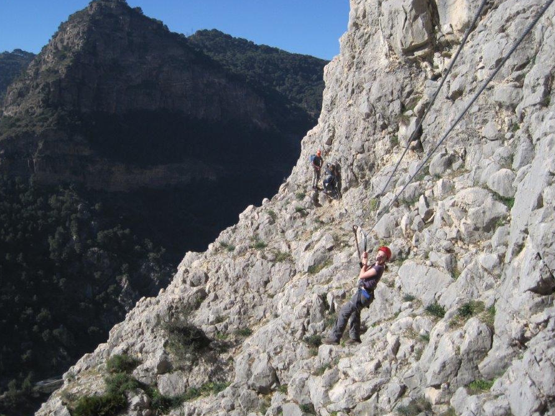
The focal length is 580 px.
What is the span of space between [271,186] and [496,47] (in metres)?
57.6

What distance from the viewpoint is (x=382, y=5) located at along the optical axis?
14847 millimetres

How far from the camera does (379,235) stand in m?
12.2

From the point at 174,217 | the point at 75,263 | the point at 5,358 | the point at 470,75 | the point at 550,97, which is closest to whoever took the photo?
the point at 550,97

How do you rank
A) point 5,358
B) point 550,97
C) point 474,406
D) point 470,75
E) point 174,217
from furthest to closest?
point 174,217 > point 5,358 > point 470,75 > point 550,97 > point 474,406

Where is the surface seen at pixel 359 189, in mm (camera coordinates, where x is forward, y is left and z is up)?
(14412, -2024, 459)

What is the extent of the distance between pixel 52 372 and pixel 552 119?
118ft

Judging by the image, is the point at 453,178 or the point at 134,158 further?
the point at 134,158

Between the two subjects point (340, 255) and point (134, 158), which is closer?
point (340, 255)

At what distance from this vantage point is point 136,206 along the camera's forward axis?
58.6m

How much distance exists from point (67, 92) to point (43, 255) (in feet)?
71.4

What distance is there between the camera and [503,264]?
9.07 metres

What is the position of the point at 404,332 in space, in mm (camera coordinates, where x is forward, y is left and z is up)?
(9638, -2071, -2036)

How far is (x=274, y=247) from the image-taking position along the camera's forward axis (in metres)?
14.8

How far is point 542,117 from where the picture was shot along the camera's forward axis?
33.4 feet

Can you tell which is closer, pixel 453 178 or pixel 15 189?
pixel 453 178

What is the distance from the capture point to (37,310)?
134 feet

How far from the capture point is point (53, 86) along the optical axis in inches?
2348

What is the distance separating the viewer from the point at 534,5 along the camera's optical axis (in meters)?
11.4

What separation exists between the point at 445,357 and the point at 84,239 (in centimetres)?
4407

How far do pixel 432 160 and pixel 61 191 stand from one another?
46.8m

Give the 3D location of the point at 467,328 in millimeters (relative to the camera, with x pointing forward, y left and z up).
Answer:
(8337, -2682, -1704)

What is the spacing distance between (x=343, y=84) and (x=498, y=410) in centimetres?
1156
